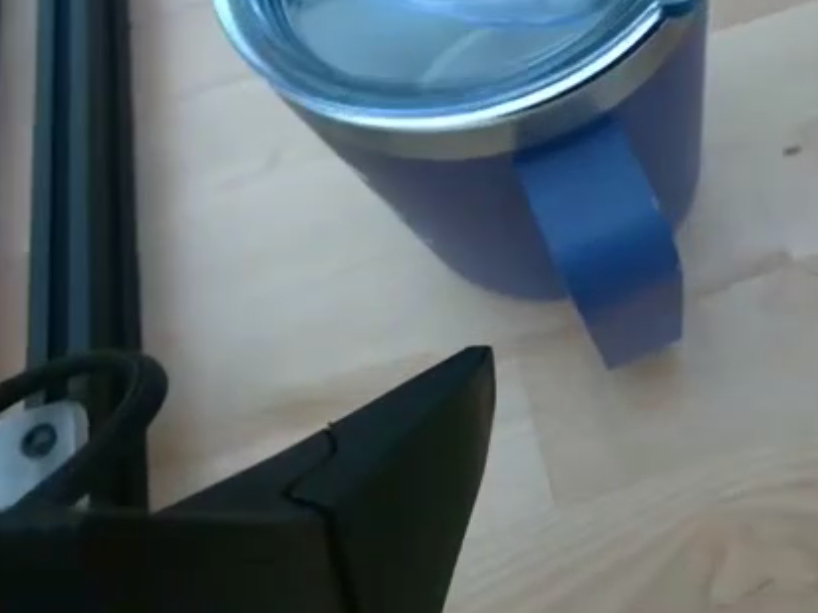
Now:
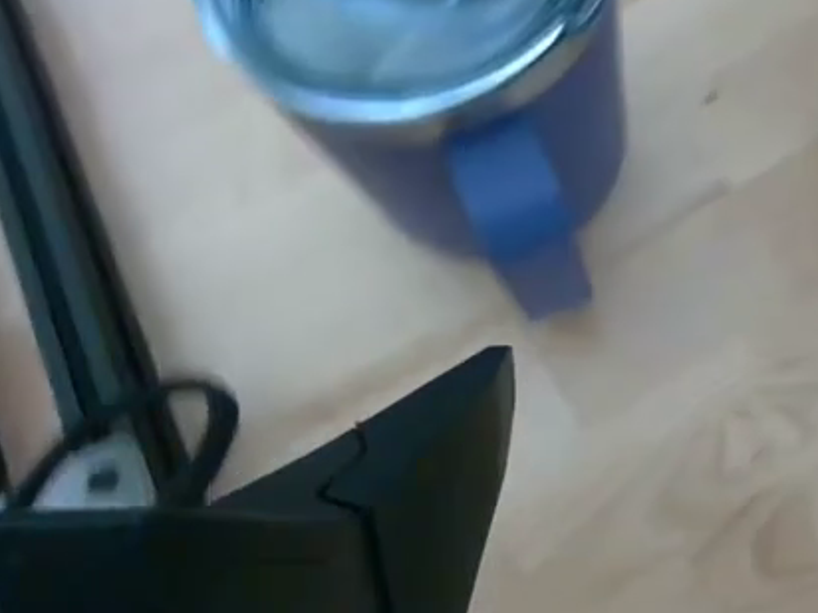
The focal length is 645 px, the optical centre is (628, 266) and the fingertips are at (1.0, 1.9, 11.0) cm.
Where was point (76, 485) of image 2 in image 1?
[9, 437]
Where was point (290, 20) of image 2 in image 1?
[323, 28]
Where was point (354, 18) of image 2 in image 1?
[399, 19]
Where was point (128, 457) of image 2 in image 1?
[71, 423]
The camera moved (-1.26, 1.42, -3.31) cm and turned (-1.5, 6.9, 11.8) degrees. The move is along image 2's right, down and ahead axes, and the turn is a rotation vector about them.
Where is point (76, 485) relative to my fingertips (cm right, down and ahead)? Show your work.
In image 1: (9, 437)
Lens distortion: small
With the camera's turn undone = (9, 437) rotated by (1.5, -6.9, -11.8) degrees = (-97, 587)
Parallax in x = -97 − 76 = -173 px
Pixels from centre = -97 − 628 = -725 px
Depth = (focal length × move right − pixels from centre × move ahead) ÷ parallax = (645 × (-1.26) − (-725) × (-3.31)) ÷ (-173) = (-812.7 − 2399.75) ÷ (-173) = -3212.45 ÷ (-173) = 18.6 cm
Right of the camera ≈ -16.2 cm
Down from the camera ≈ 6.4 cm
Offset = (right, down, depth) − fingertips = (-16.2, 6.4, 18.6) − (1.0, 1.9, 11.0) = (-17.2, 4.5, 7.6) cm
Between the fingers? no
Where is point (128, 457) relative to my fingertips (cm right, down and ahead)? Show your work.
In image 1: (71, 423)
Lens distortion: small
With the camera's turn undone = (71, 423) rotated by (1.5, -6.9, -11.8) degrees = (-25, 554)
Parallax in x = -25 − 128 = -153 px
Pixels from centre = -25 − 628 = -653 px
Depth = (focal length × move right − pixels from centre × move ahead) ÷ parallax = (645 × (-1.26) − (-653) × (-3.31)) ÷ (-153) = (-812.7 − 2161.43) ÷ (-153) = -2974.13 ÷ (-153) = 19.4 cm
Right of the camera ≈ -15.3 cm
Down from the camera ≈ 5.8 cm
Offset = (right, down, depth) − fingertips = (-15.3, 5.8, 19.4) − (1.0, 1.9, 11.0) = (-16.3, 3.9, 8.4) cm
Between the fingers? no
